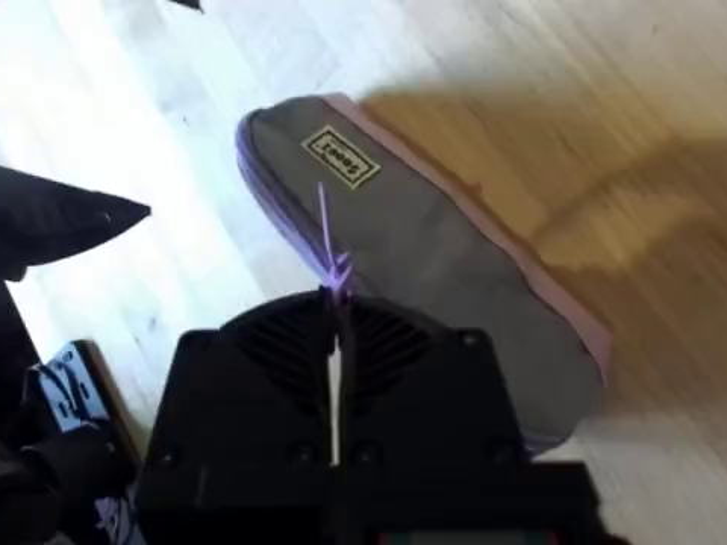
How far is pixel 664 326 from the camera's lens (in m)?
0.275

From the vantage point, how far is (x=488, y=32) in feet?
0.981

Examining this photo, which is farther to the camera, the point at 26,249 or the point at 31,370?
the point at 31,370

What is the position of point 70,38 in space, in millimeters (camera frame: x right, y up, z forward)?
(-249, 199, 453)

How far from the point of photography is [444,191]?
28.3 centimetres

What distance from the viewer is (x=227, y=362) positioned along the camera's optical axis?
0.136 m

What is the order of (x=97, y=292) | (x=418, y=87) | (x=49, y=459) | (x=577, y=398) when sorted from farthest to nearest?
(x=97, y=292) > (x=49, y=459) > (x=418, y=87) > (x=577, y=398)

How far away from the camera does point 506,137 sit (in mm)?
300

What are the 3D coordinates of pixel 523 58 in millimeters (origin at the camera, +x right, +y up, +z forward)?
(83, 112, 292)

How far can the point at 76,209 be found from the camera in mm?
251

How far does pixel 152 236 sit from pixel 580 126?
0.315 metres

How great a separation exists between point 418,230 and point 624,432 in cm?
14.8

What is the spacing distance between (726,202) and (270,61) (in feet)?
0.888

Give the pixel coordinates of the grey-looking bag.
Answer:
[459,273]

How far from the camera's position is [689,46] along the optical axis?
26.0 cm

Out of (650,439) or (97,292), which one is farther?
(97,292)

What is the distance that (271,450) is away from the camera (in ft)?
0.365

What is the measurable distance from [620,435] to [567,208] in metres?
0.117
